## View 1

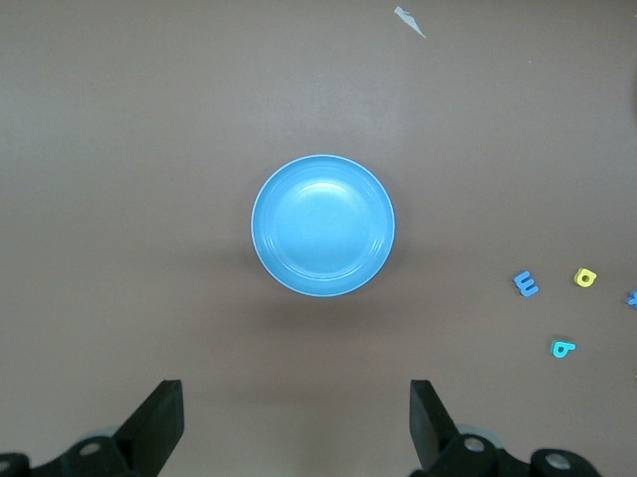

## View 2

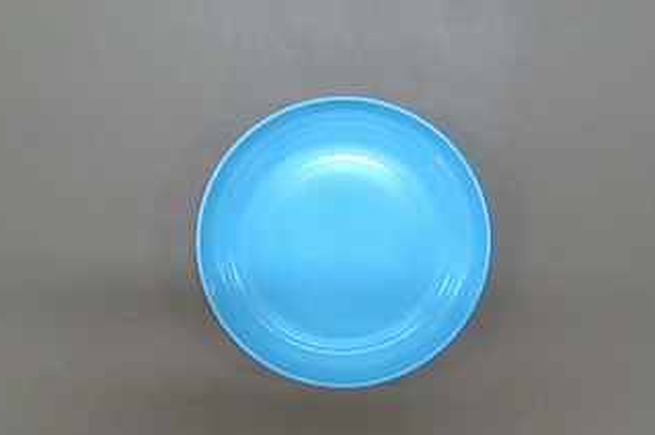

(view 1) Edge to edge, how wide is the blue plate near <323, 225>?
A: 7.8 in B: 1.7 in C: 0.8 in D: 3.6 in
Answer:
A
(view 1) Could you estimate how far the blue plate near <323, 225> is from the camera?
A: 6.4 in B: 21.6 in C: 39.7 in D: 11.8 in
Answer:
B
